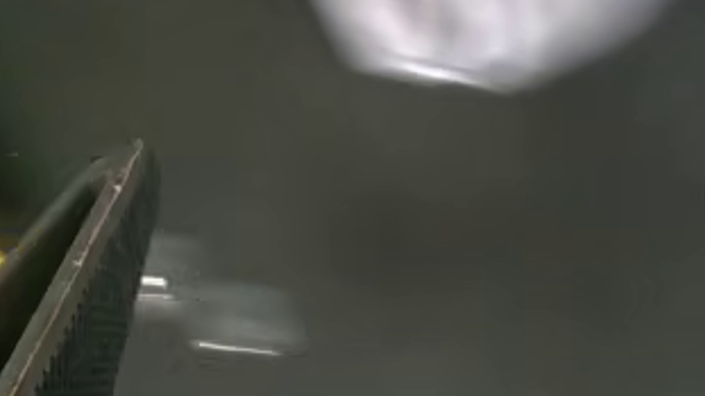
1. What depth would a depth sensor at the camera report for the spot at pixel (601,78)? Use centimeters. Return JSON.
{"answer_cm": 27.4}
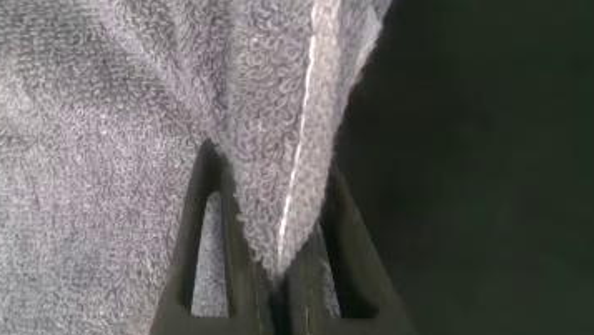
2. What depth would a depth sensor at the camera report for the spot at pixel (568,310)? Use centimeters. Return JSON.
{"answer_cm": 19.1}
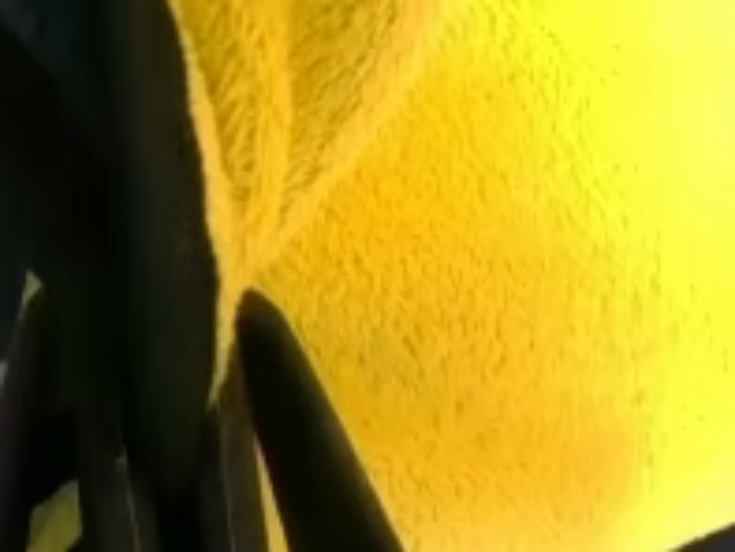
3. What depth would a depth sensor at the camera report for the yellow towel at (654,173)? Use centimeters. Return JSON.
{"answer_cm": 17.0}
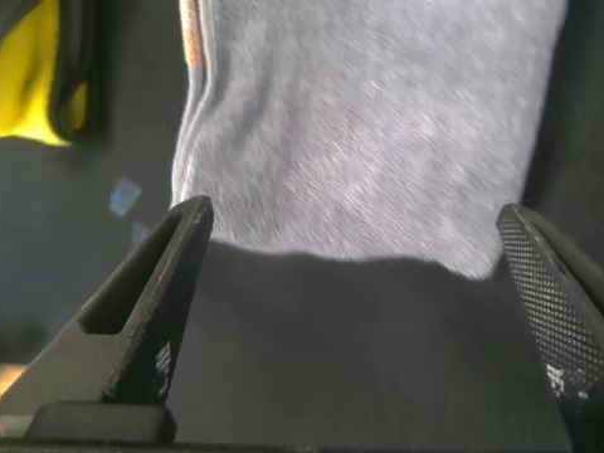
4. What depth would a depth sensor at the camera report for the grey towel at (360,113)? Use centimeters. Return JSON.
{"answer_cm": 21.6}
